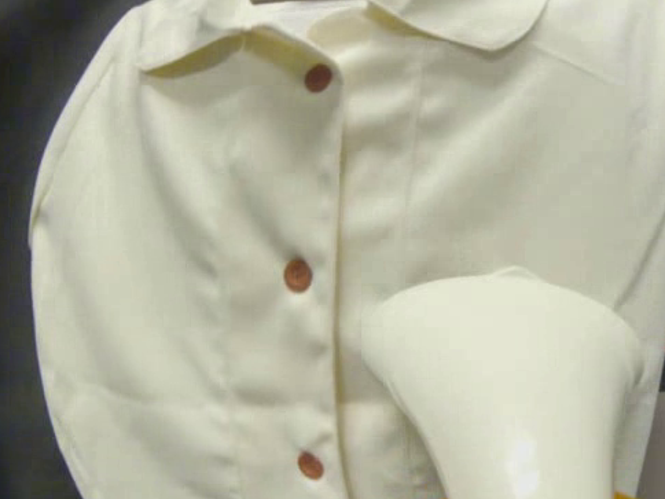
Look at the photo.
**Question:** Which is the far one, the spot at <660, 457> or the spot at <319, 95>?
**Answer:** the spot at <660, 457>

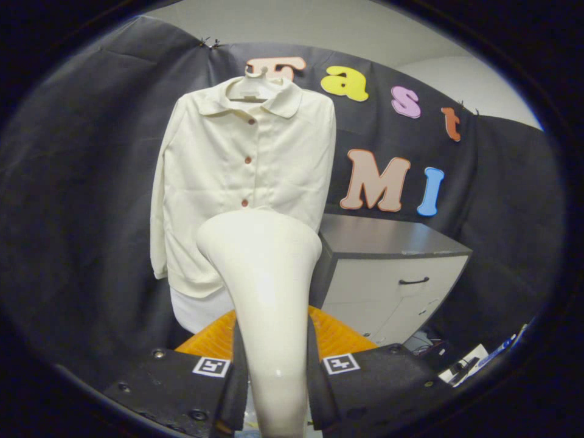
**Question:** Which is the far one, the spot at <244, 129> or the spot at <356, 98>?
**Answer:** the spot at <356, 98>

